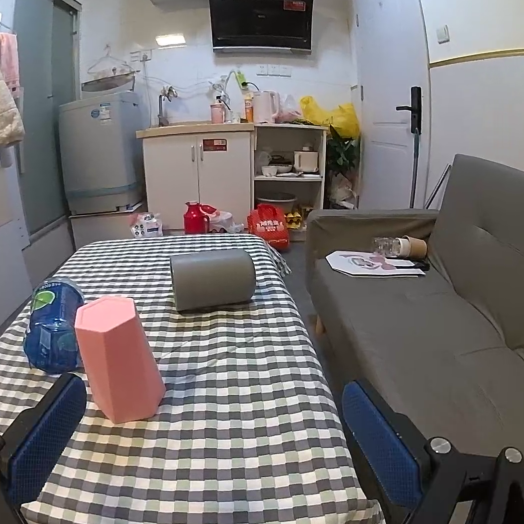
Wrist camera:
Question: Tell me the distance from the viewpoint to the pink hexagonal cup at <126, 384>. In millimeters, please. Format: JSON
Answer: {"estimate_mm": 227}

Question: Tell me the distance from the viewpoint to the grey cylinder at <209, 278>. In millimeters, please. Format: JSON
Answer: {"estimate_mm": 368}

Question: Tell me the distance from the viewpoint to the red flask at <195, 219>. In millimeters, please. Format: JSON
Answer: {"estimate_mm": 1659}

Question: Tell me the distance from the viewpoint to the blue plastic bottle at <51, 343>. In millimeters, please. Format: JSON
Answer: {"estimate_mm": 272}

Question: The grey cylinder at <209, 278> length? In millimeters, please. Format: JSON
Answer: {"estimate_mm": 102}

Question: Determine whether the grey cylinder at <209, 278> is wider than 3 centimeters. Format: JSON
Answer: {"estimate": true}

